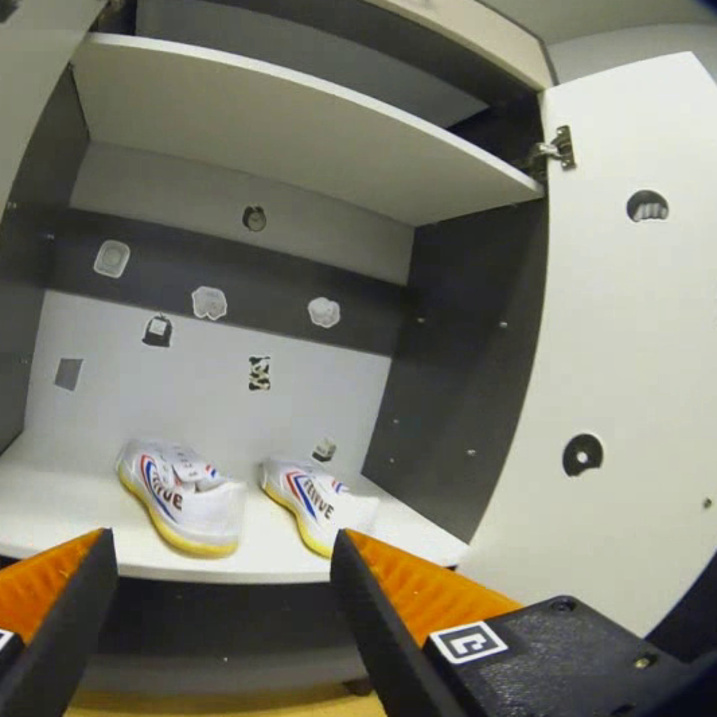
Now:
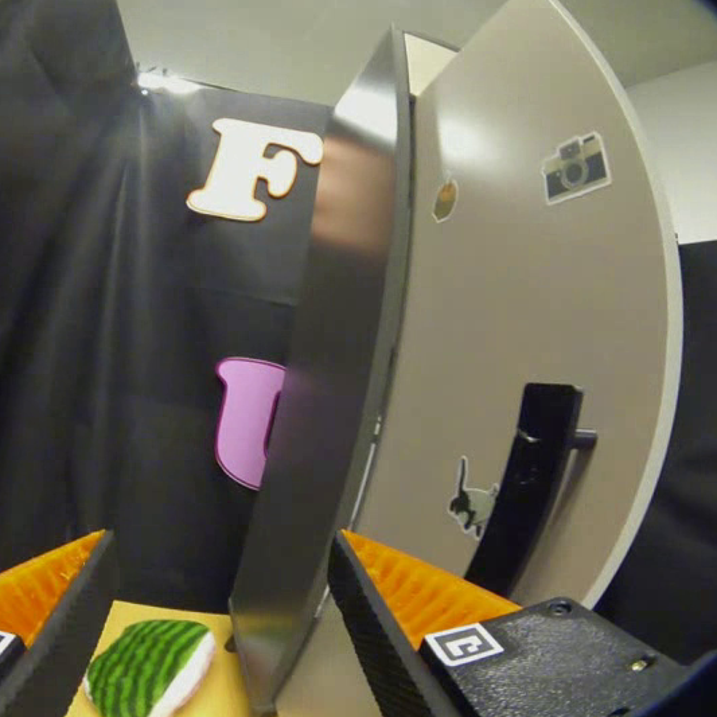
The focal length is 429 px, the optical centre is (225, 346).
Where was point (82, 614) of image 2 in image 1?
on the gripper
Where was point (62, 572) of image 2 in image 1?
on the gripper
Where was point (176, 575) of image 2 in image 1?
hidden
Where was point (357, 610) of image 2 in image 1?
on the gripper
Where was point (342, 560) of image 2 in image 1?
on the gripper
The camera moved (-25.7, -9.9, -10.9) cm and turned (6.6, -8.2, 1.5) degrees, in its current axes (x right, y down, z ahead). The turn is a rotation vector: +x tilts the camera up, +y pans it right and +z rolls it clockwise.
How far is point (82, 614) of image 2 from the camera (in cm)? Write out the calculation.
In image 1: it moves with the camera, so can't triangulate
Depth by eye ≈ 9.7 cm
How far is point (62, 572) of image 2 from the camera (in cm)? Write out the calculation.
In image 1: it moves with the camera, so can't triangulate
Depth by eye ≈ 11.0 cm
